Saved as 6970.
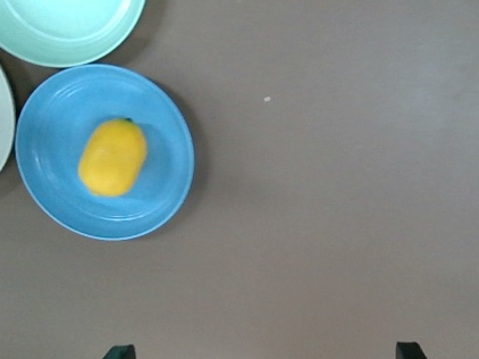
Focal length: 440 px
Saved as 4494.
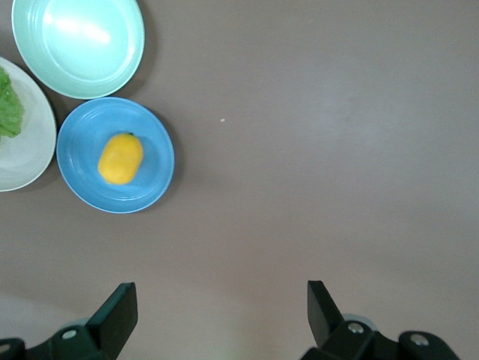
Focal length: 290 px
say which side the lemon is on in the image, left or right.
Left
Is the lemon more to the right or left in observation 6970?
Left
